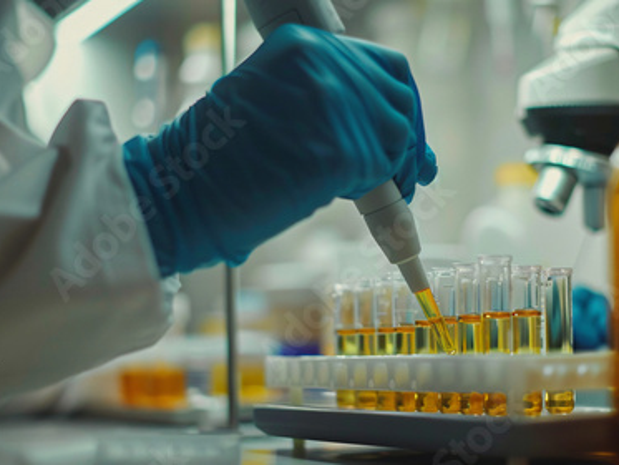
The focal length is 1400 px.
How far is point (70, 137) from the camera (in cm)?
72.4
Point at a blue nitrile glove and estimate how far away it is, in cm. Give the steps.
Location: (277, 145)
Endpoints: (145, 215), (410, 78)
Apparent span = sqrt((410 - 145)^2 + (215 - 78)^2) = 298 px
True span: about 15.6 cm
Distance = focal length * true span / apparent span = 1400 * 15.6 / 298 = 73.3 cm
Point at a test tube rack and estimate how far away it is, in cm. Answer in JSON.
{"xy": [467, 381], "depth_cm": 68.2}
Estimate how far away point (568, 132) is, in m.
0.946
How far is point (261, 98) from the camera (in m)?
0.730
